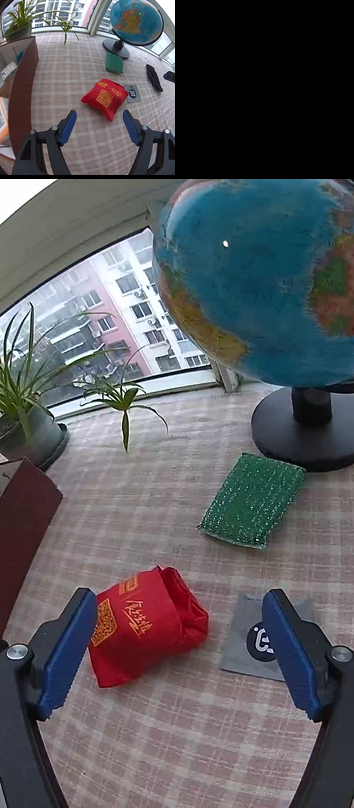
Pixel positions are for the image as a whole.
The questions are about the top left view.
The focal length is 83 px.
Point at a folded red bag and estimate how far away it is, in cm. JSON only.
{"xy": [104, 97], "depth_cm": 21.2}
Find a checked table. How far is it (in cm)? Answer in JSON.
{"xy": [74, 64], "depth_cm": 28.2}
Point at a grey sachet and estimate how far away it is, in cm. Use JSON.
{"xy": [133, 93], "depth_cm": 31.7}
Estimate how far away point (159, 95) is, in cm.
40.7
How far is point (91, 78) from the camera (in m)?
0.281
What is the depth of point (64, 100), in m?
0.214
